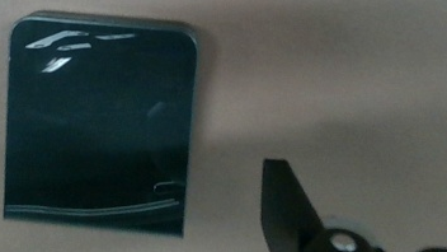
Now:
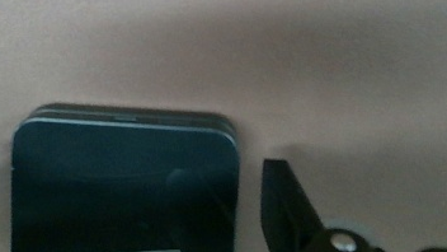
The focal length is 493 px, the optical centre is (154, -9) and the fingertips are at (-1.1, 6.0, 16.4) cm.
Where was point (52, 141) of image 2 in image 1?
[44, 37]
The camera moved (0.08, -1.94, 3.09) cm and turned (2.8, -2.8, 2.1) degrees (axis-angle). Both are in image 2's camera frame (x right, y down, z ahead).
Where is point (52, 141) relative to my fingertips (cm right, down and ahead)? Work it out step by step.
Same point in image 1: (44, 37)
Lens distortion: small
With the camera's turn undone = (44, 37) rotated by (-2.8, 2.8, -2.1) degrees = (71, 64)
Shift in y = 64 - 141 = -77 px
Pixels from centre = 64 - (-9) = 73 px
Depth = (focal length · move down - pixels from centre · move ahead) / shift = (493 · (-1.94) - 73 · 3.09) / (-77) = (-956.42 - 225.57) / (-77) = -1181.99 / (-77) = 15.4 cm
Right of the camera = (x - centre x) · depth / focal length = (52 - 154) · 15.4 / 493 = -3.2 cm
Down from the camera = (y - centre y) · depth / focal length = (141 - (-9)) · 15.4 / 493 = 4.7 cm
From the fingertips = (right, down, depth) - fingertips = (-3.2, 4.7, 15.4) - (-1.1, 6.0, 16.4) = (-2.1, -1.3, -1.0) cm
Between the fingers? maybe
